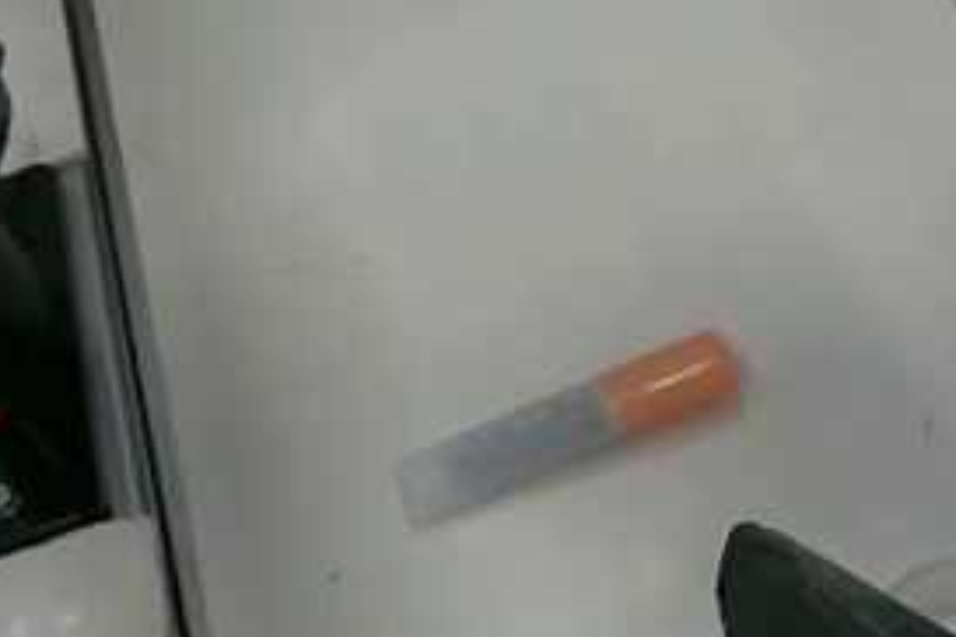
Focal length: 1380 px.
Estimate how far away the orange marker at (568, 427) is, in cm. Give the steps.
True size ~ 12.0 cm
Opposite edges: (400, 493), (740, 361)
Size in pixels = sqrt((740 - 400)**2 + (493 - 361)**2) = 365 px
Distance from the camera = focal length * true size / size in pixels = 1380 * 12.0 / 365 = 45.4 cm
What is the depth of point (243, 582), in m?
0.466
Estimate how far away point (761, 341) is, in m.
0.462
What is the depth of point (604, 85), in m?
0.556
